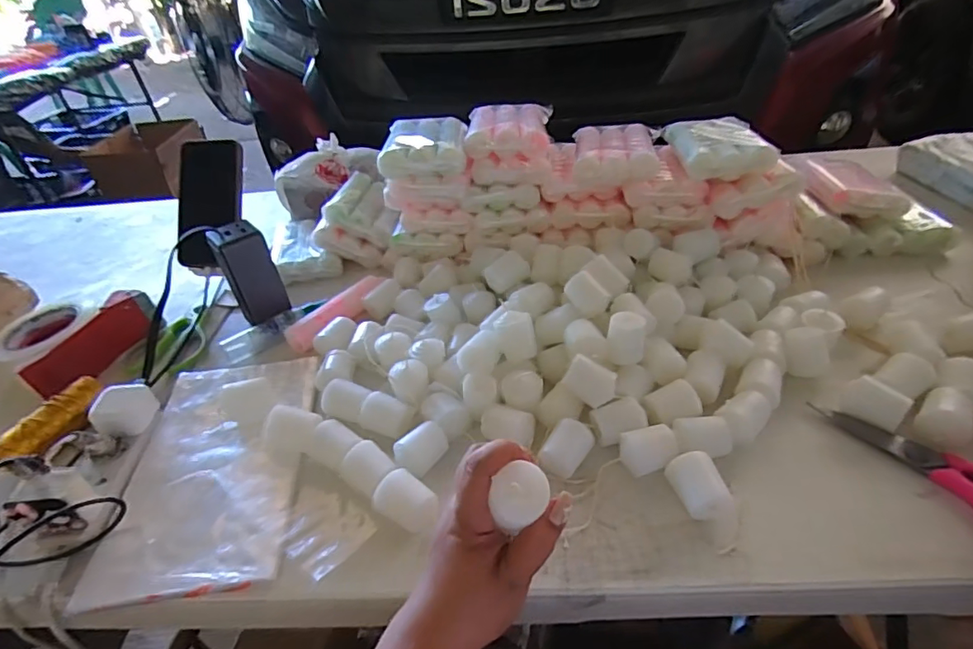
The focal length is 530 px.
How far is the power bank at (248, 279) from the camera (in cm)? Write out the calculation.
Endpoints: (228, 224), (273, 320)
Real span ≈ 12.6 cm
Apparent span = √((273 - 228)² + (320 - 224)²) = 106 px
Depth = focal length · real span / apparent span = 530 · 12.6 / 106 = 63.0 cm
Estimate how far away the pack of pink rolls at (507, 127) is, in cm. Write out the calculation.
Endpoints: (464, 139), (550, 138)
Real span ≈ 11.4 cm
Apparent span = √((550 - 464)² + (139 - 138)²) = 86 px
Depth = focal length · real span / apparent span = 530 · 11.4 / 86 = 70.3 cm
